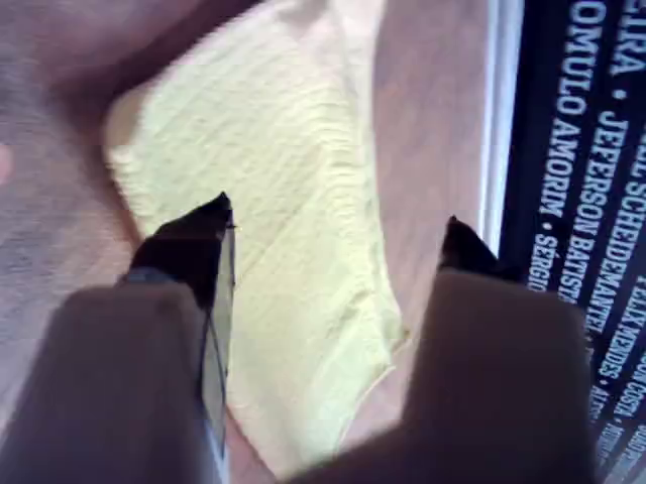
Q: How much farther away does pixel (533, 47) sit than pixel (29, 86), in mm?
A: About 414mm
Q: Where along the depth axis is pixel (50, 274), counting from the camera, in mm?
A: About 141mm
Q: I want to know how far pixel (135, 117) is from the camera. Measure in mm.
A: About 141mm
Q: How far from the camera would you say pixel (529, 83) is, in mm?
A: About 568mm
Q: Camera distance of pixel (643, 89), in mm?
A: About 513mm
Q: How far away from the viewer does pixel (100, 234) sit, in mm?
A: About 153mm
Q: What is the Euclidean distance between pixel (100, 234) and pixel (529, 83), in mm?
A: About 542mm
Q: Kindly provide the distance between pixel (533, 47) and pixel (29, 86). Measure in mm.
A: About 538mm
